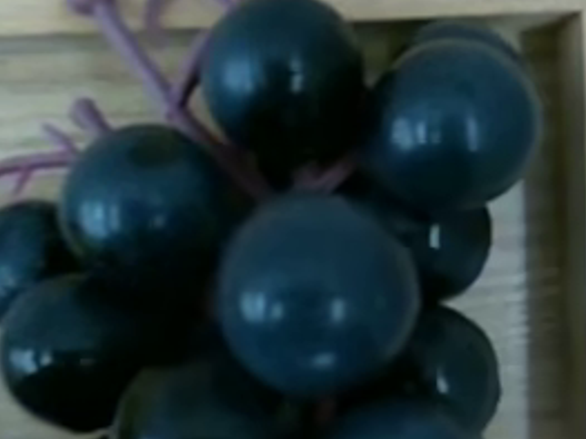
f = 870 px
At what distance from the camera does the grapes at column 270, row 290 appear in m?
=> ~0.080 m
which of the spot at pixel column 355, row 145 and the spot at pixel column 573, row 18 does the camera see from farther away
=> The spot at pixel column 573, row 18
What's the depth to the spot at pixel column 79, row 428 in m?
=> ~0.107 m
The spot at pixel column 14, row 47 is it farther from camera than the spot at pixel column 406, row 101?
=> Yep
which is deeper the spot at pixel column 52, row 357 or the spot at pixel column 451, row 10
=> The spot at pixel column 451, row 10
